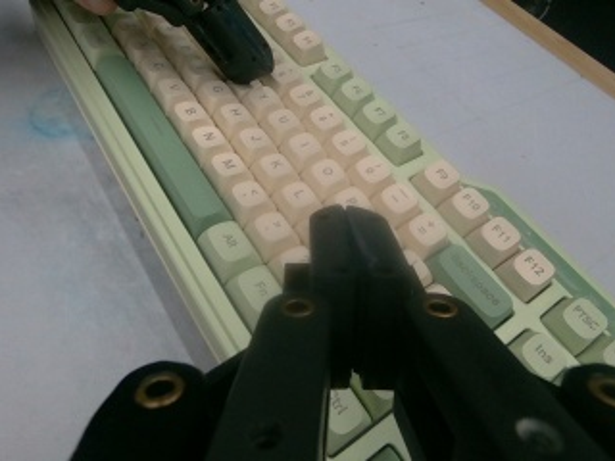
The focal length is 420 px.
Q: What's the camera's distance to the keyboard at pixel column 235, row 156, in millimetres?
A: 189 millimetres
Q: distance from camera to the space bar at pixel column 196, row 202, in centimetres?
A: 17.1 centimetres
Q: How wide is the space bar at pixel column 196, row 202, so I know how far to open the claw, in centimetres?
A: 1.6 centimetres
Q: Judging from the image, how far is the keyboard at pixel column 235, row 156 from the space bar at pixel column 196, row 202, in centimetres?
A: 3.1 centimetres
